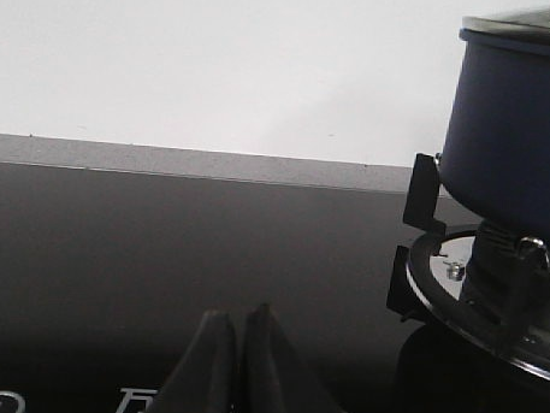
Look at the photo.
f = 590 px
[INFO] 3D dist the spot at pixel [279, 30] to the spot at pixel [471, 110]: 276 millimeters.
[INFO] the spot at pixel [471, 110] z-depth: 305 millimeters.
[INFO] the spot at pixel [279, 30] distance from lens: 538 millimeters.
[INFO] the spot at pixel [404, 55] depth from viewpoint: 558 millimeters.
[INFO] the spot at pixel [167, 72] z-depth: 544 millimeters.
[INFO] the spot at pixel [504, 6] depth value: 550 millimeters.
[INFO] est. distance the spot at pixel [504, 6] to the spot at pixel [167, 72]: 313 millimeters.
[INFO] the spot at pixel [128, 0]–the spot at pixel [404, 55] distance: 258 millimeters.
